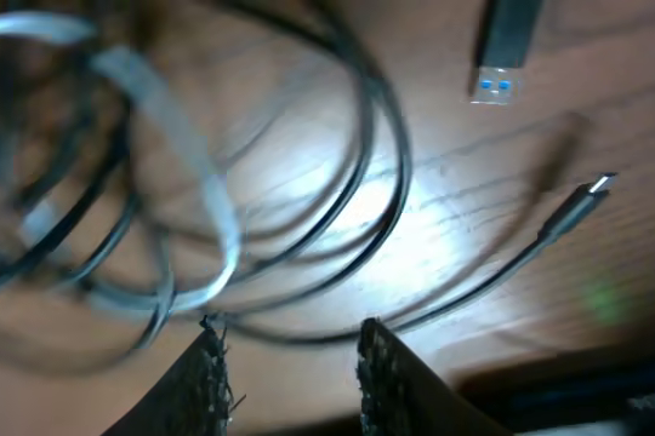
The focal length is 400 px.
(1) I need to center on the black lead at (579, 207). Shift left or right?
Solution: Looks like right.
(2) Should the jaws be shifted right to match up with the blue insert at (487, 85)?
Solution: yes
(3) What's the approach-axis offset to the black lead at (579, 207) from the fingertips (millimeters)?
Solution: About 72 mm, forward only.
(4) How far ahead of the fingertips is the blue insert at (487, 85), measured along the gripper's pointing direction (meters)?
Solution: 0.076 m along the approach axis.
